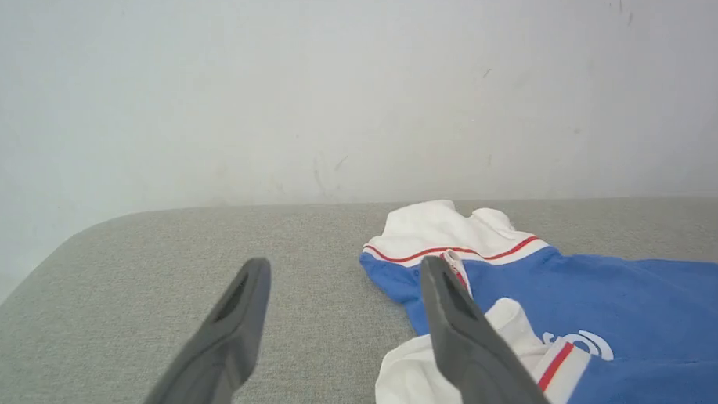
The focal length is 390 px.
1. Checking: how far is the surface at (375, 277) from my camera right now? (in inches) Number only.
11.9
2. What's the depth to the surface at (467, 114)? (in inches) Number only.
21.9
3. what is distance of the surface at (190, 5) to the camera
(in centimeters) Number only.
46.8
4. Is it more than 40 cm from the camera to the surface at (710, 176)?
yes
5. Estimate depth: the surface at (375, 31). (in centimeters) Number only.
49.4
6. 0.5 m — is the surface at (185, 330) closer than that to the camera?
yes
